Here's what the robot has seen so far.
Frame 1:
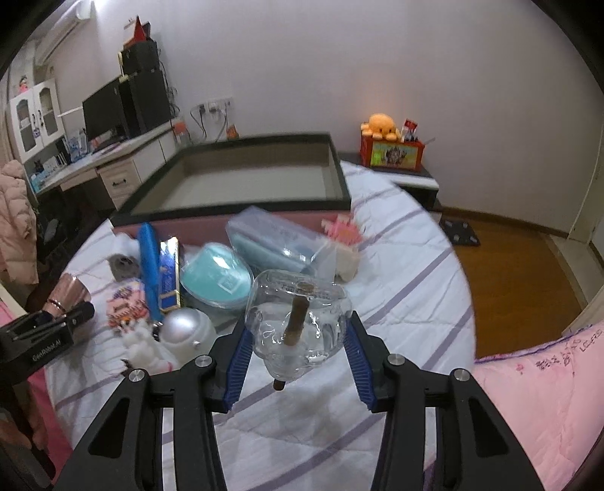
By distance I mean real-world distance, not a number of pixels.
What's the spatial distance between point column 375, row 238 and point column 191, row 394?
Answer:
9.0 inches
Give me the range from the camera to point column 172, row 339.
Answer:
5.3 inches
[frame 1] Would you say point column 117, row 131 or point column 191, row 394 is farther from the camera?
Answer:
Point column 117, row 131
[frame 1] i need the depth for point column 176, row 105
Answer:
42.8 inches
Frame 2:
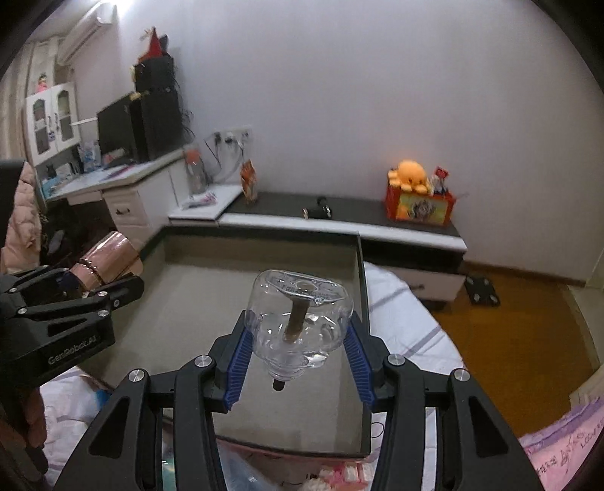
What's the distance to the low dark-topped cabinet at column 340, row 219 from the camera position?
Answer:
40.6 inches
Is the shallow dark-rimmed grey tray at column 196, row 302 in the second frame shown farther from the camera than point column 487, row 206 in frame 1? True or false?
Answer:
False
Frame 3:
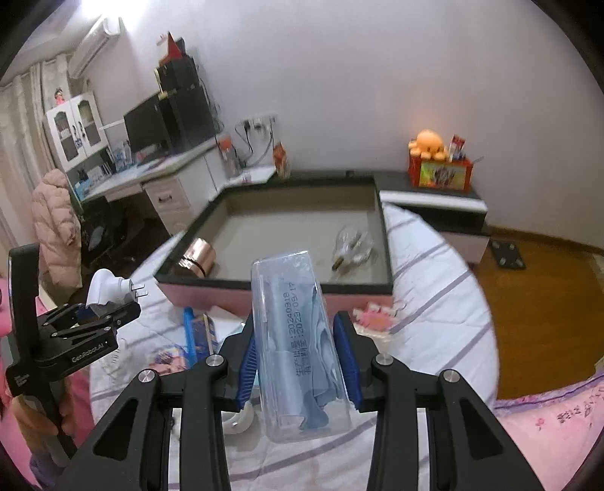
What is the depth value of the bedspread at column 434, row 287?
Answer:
9.3 inches
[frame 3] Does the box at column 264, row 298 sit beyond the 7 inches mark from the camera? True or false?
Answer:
False
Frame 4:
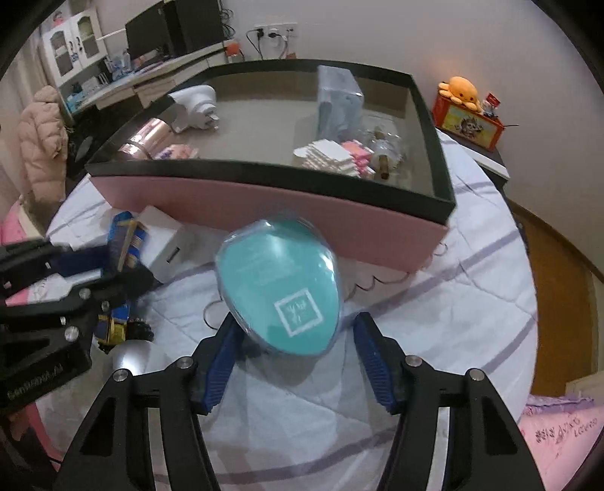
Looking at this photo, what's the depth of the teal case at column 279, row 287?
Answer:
3.8 inches
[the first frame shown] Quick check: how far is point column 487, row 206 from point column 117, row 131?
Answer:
110.2 inches
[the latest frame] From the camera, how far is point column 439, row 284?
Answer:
4.8 inches
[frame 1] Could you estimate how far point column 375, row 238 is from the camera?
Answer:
9.5 inches
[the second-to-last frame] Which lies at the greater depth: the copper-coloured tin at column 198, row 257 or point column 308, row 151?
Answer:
Point column 308, row 151
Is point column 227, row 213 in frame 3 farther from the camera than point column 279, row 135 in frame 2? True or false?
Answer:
False
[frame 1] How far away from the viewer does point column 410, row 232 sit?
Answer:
9.7 inches
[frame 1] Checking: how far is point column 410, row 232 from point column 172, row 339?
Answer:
10.1 inches
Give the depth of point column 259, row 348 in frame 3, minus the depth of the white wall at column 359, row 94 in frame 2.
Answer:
-31.0 inches
